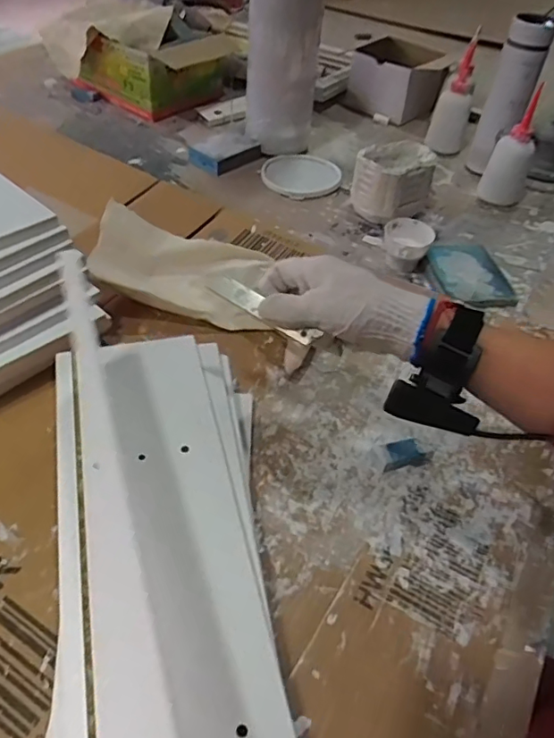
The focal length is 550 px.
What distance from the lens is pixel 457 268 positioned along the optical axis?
733 millimetres

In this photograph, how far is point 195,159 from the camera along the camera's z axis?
89.1 centimetres

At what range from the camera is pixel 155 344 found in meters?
0.492

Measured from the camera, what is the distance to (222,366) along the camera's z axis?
517 mm

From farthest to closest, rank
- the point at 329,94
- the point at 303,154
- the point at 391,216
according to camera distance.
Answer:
1. the point at 329,94
2. the point at 303,154
3. the point at 391,216

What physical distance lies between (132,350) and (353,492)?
23.2cm

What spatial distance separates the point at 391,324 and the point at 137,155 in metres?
0.657

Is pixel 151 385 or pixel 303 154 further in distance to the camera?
pixel 303 154

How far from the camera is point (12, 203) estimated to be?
52.1 centimetres

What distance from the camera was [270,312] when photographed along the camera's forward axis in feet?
1.441

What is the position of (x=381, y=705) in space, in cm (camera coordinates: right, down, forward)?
(7.2, 23.0, 37.9)

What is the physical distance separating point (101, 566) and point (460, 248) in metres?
0.628

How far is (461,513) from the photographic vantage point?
48.3cm

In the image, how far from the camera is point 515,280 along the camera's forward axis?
2.432 feet

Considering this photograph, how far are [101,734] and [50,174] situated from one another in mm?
768

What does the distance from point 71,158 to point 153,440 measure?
0.583 metres

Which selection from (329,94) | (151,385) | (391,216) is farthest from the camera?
(329,94)

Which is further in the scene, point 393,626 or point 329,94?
point 329,94

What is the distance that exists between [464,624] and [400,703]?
0.077 metres

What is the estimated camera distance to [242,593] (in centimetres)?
36.0

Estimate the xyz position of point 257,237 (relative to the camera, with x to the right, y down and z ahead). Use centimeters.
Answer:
(-2.6, -17.5, 73.7)

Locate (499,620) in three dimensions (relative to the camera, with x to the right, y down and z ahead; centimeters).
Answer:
(16.9, 19.1, 42.1)

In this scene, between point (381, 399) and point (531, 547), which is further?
point (381, 399)
